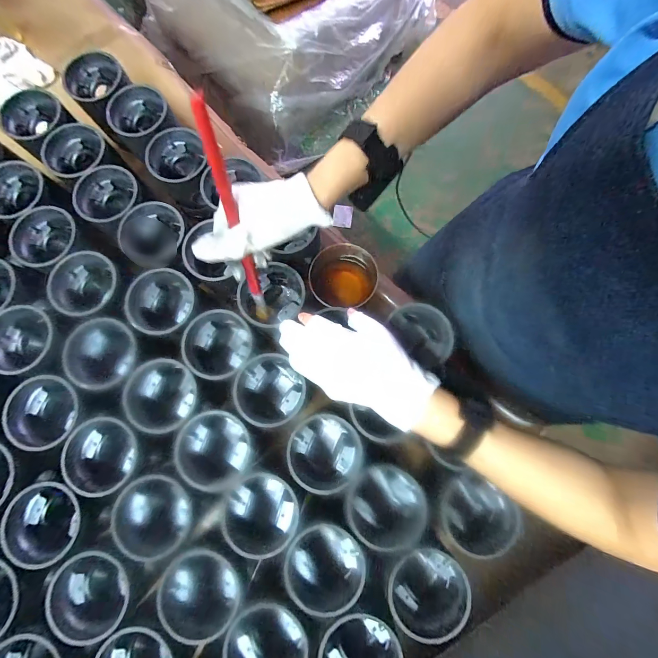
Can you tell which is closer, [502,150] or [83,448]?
[83,448]

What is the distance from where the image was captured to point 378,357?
1.113ft

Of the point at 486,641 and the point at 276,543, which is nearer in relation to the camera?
the point at 276,543

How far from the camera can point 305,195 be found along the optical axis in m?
0.303

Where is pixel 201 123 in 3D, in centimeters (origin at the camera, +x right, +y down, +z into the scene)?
(-9.6, -15.5, 23.5)

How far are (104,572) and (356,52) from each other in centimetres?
215.0

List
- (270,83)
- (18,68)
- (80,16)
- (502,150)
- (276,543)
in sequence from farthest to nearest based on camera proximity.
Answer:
(502,150), (270,83), (80,16), (18,68), (276,543)

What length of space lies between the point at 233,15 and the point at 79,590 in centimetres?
213.7

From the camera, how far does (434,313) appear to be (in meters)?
0.402

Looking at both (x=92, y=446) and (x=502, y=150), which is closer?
(x=92, y=446)

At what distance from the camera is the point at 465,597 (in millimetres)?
349

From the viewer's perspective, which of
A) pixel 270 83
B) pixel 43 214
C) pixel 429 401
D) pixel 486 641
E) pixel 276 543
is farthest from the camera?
pixel 270 83

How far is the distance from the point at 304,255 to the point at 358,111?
173.4 centimetres

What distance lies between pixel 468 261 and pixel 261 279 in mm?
289

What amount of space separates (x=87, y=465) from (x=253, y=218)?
37.5 cm

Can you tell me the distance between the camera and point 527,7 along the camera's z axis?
25.4cm

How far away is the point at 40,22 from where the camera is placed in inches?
25.91

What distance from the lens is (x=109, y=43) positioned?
2.153 feet

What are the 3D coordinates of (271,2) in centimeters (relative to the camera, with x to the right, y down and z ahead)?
(-26.0, -149.1, 142.1)

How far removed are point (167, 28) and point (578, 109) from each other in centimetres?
228.5

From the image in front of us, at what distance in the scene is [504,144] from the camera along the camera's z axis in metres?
1.755

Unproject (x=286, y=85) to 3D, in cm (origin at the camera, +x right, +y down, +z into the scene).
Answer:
(-19.8, -114.5, 146.1)

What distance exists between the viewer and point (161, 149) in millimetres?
479
